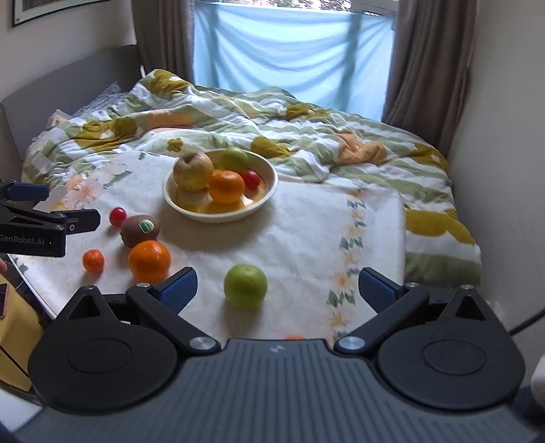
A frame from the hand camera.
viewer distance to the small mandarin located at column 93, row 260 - 28.0 centimetres
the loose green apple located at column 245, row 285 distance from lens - 26.3 centimetres
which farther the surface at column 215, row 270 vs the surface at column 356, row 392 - the surface at column 215, row 270
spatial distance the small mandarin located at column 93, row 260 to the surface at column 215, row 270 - 17.8 centimetres
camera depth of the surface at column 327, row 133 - 101.5 centimetres
